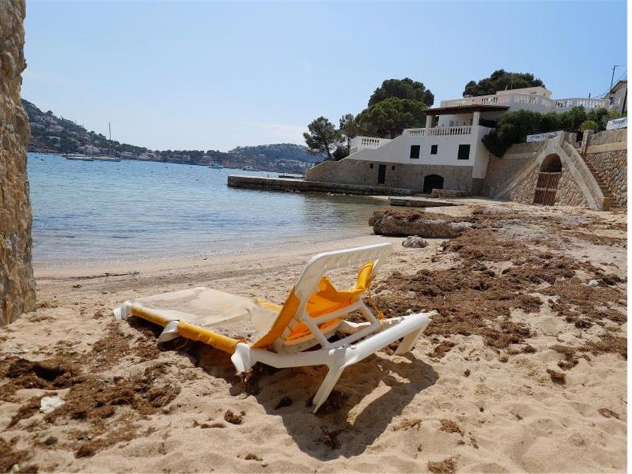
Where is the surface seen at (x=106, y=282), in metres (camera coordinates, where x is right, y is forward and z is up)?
(-3.58, 7.14, -0.77)

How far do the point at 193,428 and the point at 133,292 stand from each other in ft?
13.3

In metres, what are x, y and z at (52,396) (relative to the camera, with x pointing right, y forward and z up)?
(-1.66, 2.61, -1.00)

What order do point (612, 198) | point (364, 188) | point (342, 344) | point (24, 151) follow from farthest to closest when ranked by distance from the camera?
point (364, 188) > point (612, 198) > point (24, 151) > point (342, 344)

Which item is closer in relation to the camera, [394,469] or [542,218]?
[394,469]

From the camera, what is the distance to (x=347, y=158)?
37972 mm

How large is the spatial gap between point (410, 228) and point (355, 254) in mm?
9548

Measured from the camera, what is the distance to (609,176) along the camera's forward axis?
658 inches

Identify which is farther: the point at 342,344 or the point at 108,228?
the point at 108,228

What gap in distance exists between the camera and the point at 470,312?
4.49 meters

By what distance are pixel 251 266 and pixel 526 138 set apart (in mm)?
24669

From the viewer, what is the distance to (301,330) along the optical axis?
325 centimetres

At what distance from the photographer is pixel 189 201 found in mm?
26255

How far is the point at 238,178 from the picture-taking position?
41.2m

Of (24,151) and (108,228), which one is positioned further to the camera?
(108,228)

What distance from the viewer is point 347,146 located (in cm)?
5314

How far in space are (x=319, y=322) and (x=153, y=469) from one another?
53.7 inches

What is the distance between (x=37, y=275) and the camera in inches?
303

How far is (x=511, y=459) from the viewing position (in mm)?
2323

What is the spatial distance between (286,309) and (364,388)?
86cm

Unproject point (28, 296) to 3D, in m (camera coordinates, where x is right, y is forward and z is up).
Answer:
(-2.86, 4.12, -0.59)

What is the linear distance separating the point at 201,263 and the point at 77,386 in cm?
657

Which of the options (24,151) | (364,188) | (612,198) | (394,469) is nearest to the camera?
(394,469)
